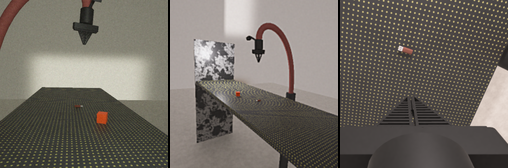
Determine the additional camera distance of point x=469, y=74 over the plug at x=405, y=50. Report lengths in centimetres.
7.8
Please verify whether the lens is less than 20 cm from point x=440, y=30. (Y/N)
N
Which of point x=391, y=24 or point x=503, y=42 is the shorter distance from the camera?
point x=391, y=24
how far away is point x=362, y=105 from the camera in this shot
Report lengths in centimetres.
48.8
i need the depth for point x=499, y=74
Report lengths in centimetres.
159.2
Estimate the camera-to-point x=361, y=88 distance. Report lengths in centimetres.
46.5
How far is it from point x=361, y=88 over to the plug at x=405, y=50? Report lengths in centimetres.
17.7
